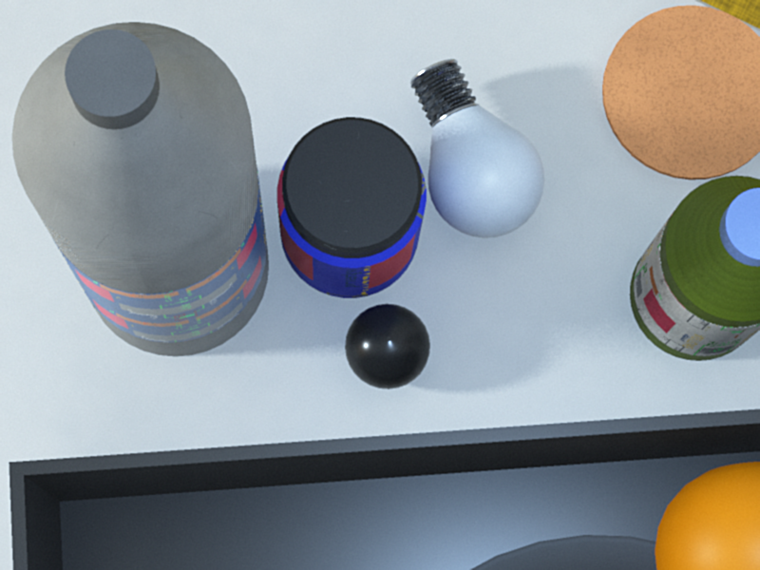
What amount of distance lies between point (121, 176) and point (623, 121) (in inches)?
13.98

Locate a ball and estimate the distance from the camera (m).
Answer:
(387, 346), 0.937 m

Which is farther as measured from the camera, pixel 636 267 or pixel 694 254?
pixel 636 267

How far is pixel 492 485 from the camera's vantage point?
96.3 cm

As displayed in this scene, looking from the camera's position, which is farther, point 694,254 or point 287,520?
point 287,520

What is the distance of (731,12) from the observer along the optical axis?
1.729 metres

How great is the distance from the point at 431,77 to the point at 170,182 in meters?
0.267

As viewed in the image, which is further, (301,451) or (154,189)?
(301,451)

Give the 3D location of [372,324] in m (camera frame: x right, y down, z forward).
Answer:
(-0.003, 0.018, 0.942)

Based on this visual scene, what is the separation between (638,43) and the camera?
3.300 feet

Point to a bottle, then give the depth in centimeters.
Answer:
[147, 183], 71.9 centimeters

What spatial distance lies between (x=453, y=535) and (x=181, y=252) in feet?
0.845

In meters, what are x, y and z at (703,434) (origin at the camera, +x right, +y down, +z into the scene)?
(0.139, 0.064, 0.881)

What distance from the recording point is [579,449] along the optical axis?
904 millimetres

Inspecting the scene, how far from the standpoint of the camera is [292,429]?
3.177 feet

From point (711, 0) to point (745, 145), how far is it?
2.493 feet

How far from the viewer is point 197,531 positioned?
95.5 centimetres

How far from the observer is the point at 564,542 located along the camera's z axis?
0.900 meters

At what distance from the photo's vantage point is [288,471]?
90.3cm
